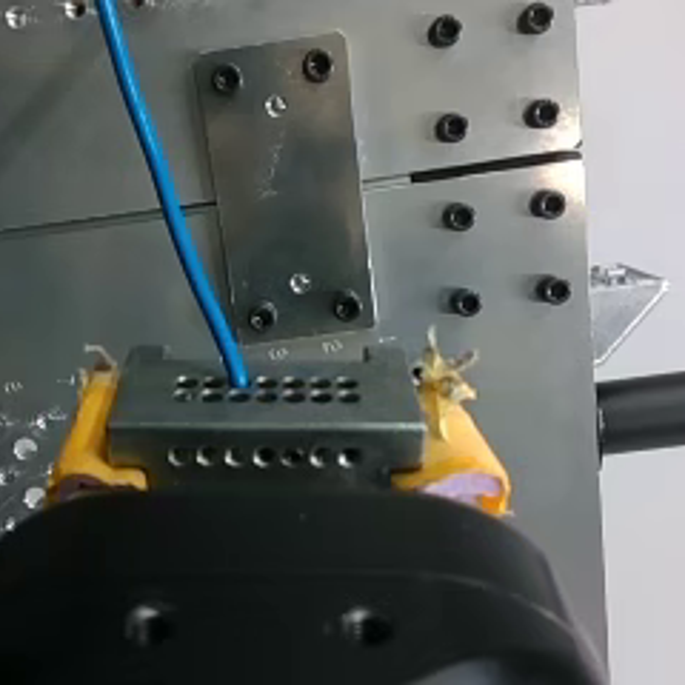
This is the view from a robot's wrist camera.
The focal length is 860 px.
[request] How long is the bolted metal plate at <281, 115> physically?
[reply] 3.9 in
